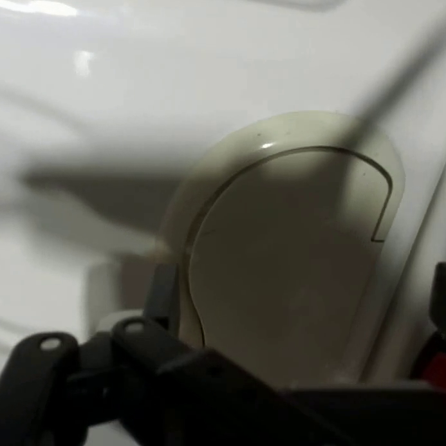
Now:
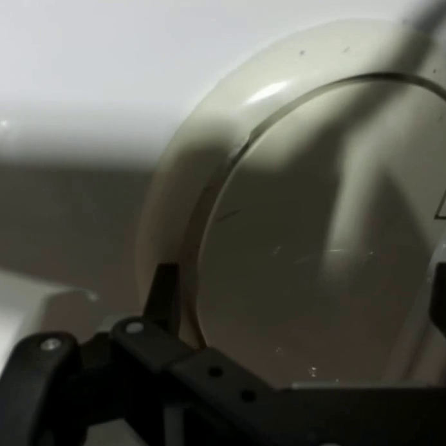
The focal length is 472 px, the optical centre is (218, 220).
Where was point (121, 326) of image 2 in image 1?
on the gripper
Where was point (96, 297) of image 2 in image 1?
[130, 275]
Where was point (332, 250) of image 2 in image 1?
[290, 257]
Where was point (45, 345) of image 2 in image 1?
on the gripper
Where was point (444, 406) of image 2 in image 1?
on the gripper
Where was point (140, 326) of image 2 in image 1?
on the gripper
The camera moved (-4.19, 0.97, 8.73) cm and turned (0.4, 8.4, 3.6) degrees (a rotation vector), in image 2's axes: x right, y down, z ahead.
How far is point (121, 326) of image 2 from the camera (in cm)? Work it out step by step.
Match in image 1: it moves with the camera, so can't triangulate
Depth by eye ≈ 11.4 cm
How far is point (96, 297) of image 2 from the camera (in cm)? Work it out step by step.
Match in image 1: (130, 275)
Lens distortion: small
Corrected for the turn = (130, 275) rotated by (-0.4, -8.4, -3.6) degrees = (60, 288)
Disparity in x = 60 - 96 = -36 px
Pixels from centre = 60 - 218 = -158 px
Depth = (focal length * move right - pixels from centre * move ahead) / disparity = (472 * (-4.19) - (-158) * 8.73) / (-36) = (-1977.68 - (-1379.34)) / (-36) = -598.34 / (-36) = 16.6 cm
